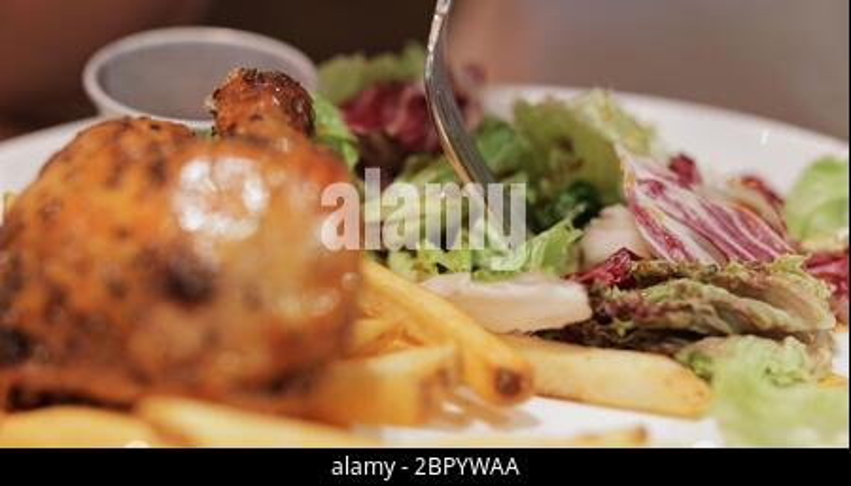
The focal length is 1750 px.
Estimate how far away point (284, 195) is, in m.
0.329
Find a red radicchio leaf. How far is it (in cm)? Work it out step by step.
Position in the image: (694, 218)
Edge pixels: (625, 184), (793, 252)
Size in the image = √((793 − 625)² + (252 − 184)²) = 181 px
Real size ≈ 4.3 cm
Depth = focal length × real size ÷ size in the image = 1750 × 4.3 ÷ 181 = 41.6 cm
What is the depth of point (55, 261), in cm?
33.1
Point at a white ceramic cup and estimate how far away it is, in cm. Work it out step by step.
Position in the image: (182, 70)
Edge pixels: (84, 86), (303, 53)
Size in the image = √((303 − 84)² + (86 − 53)²) = 221 px
Real size ≈ 6.8 cm
Depth = focal length × real size ÷ size in the image = 1750 × 6.8 ÷ 221 = 53.8 cm
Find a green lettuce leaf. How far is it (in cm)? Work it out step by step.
Position in the image: (492, 258)
Edge pixels: (388, 265), (577, 250)
Size in the image = √((577 − 388)² + (265 − 250)²) = 190 px
Real size ≈ 4.6 cm
Depth = focal length × real size ÷ size in the image = 1750 × 4.6 ÷ 190 = 42.4 cm
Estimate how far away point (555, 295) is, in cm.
39.3
